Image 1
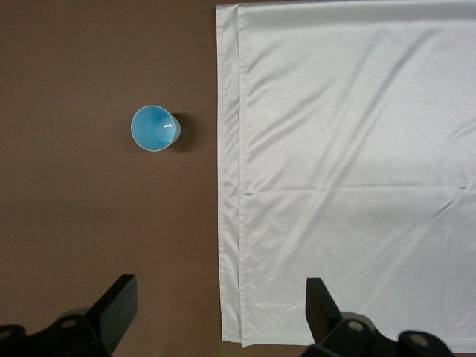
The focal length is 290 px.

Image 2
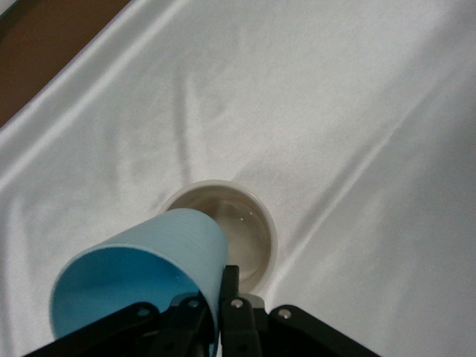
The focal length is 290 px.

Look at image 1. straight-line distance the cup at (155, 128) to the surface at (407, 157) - 19 inches
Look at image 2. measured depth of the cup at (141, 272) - 7 inches
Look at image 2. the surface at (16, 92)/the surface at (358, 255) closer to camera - the surface at (358, 255)
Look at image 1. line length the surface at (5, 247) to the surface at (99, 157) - 12 inches
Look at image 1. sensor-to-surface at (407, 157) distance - 22 inches
